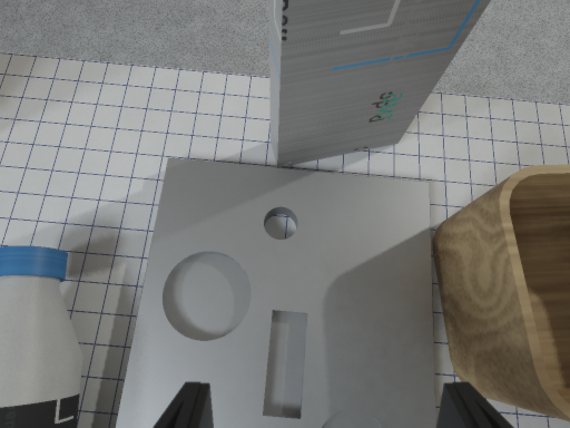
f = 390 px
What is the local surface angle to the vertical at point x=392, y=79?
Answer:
around 0 degrees
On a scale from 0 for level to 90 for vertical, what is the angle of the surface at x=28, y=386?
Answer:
around 42 degrees
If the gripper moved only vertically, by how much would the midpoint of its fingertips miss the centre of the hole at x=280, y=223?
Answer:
around 7.8 cm
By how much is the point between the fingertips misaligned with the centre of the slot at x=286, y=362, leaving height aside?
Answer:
around 1.0 cm
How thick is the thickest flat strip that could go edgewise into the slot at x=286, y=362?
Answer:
around 1.8 cm
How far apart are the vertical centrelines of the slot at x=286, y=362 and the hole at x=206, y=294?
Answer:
around 5.2 cm
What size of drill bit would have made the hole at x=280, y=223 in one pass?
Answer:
around 1.9 cm
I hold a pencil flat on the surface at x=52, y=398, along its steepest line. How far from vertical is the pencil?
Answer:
around 26 degrees
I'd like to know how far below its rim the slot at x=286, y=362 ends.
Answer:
around 0.8 cm
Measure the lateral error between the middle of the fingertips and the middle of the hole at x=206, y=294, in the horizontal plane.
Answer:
around 6.2 cm
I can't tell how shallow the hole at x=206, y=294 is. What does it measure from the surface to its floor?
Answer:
around 0.7 cm
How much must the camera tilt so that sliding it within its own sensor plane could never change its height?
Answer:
around 18 degrees
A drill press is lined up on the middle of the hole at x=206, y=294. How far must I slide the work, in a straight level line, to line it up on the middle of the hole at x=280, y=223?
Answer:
around 5.3 cm
